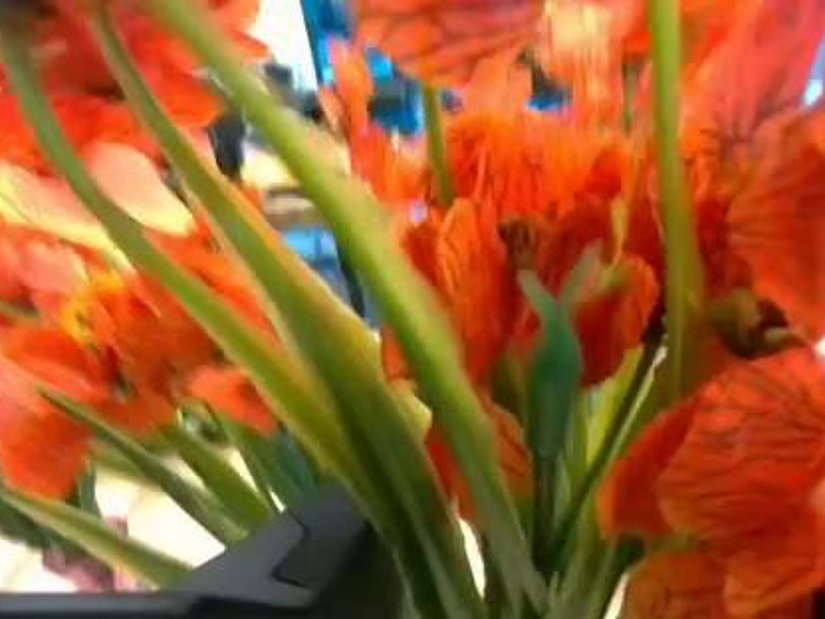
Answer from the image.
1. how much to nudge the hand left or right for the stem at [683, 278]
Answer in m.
right: 0.016
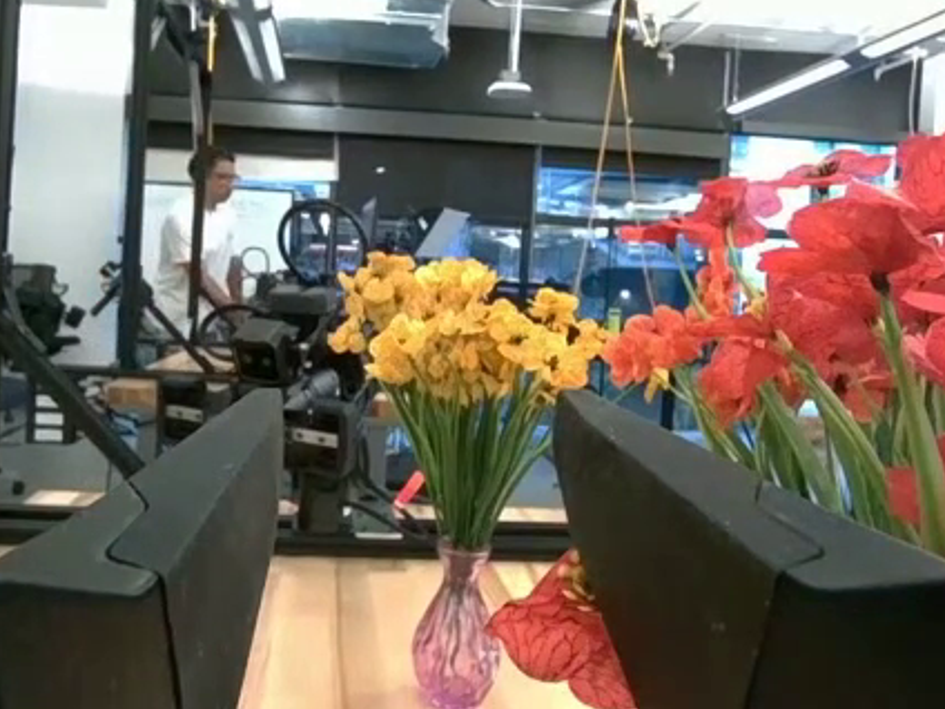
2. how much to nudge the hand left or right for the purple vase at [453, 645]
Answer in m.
right: 0.047
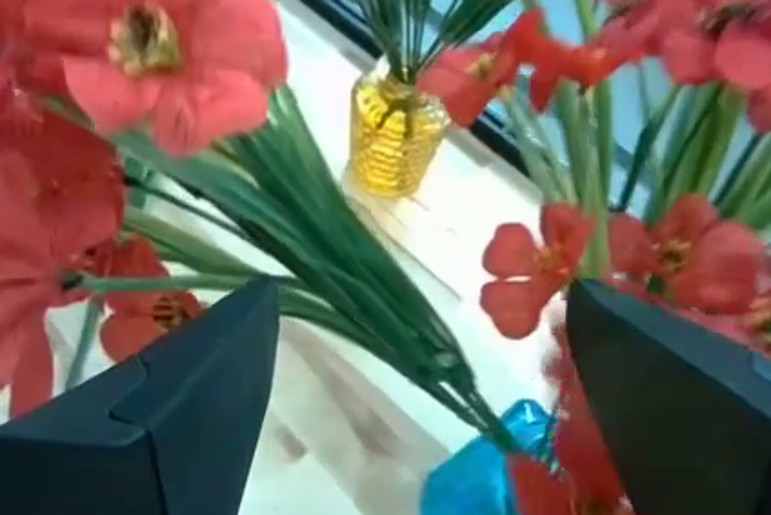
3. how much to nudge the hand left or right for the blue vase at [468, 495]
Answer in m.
right: 0.029
